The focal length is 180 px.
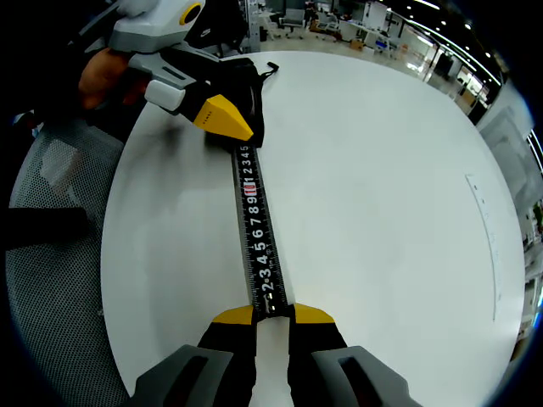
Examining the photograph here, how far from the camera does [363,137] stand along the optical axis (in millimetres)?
174

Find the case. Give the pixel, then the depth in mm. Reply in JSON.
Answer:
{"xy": [242, 94], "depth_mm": 138}

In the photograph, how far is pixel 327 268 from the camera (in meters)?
0.13

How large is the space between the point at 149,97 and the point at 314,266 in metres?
0.20

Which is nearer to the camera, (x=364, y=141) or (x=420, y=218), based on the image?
(x=420, y=218)

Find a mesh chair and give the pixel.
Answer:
(51, 281)

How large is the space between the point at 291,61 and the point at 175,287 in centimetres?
39.0

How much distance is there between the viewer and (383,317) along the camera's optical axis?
0.372 feet

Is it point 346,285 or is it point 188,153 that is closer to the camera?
point 346,285

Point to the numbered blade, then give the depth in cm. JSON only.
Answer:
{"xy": [259, 238], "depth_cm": 12.4}

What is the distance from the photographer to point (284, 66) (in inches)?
9.35

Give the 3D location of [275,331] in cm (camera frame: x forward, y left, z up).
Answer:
(11.4, 0.0, -8.7)

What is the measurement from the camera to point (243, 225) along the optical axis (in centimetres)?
12.8

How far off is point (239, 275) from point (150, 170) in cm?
15.5

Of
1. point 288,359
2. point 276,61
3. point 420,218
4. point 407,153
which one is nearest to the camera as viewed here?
point 288,359

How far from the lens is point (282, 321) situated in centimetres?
11.7

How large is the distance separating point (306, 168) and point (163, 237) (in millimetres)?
147

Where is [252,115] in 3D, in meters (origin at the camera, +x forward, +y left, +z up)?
(0.151, 0.021, 0.094)

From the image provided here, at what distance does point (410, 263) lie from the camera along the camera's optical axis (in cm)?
12.7

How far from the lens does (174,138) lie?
0.18 metres
